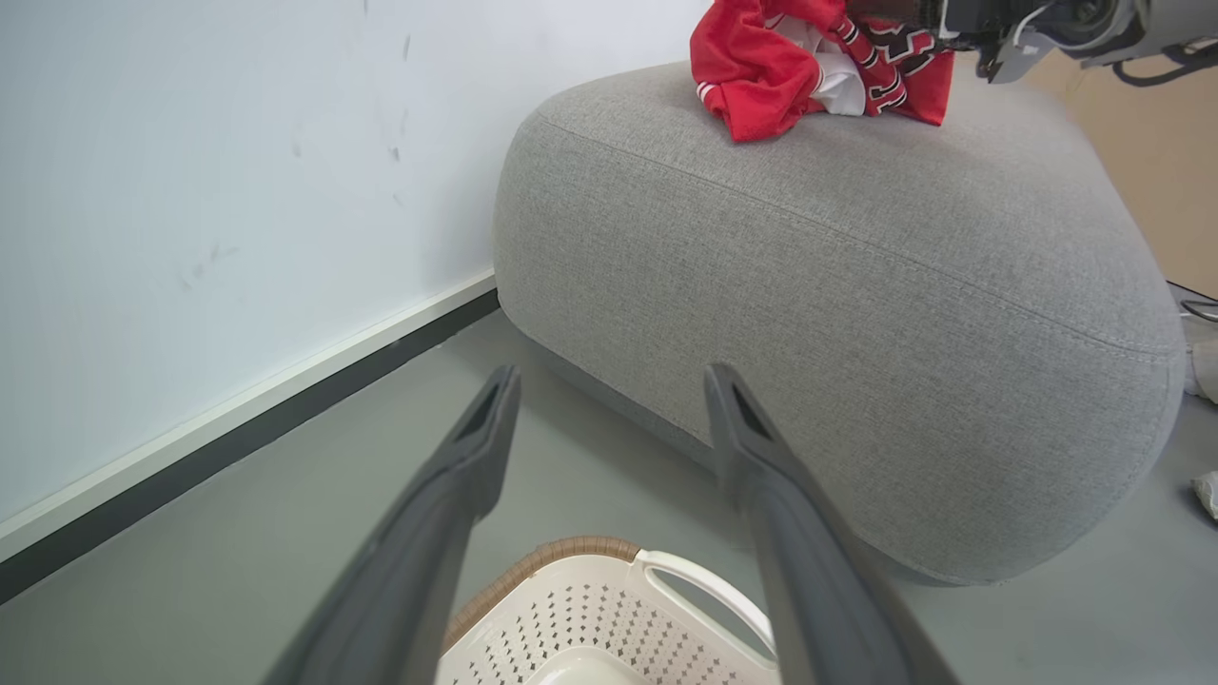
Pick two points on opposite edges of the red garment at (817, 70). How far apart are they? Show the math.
Real span ≈ 20.5 cm
Edge pixels: (692, 70), (952, 70)
Span in pixels = 952 - 692 = 260 px
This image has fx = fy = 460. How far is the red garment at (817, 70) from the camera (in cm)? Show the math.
Distance = focal length × real span / span in pixels = 460 × 20.5 / 260 = 36.3 cm
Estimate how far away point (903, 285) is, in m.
0.28
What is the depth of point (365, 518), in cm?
42.8
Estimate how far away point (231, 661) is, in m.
0.33
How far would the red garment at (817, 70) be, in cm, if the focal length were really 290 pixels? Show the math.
Distance = focal length × real span / span in pixels = 290 × 20.5 / 260 = 22.9 cm
